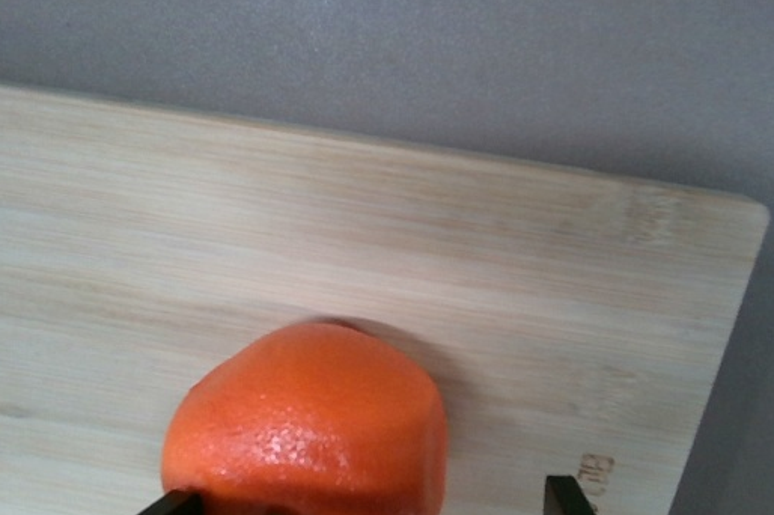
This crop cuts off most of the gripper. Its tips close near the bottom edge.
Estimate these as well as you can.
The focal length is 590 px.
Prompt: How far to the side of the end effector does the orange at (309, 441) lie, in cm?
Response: left by 1.3

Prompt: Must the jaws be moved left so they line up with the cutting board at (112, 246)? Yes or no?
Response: Yes

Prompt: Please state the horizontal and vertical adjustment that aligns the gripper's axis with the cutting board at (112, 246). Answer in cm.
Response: left by 8.0; up by 7.3

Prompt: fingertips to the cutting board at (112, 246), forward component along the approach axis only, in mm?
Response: 18

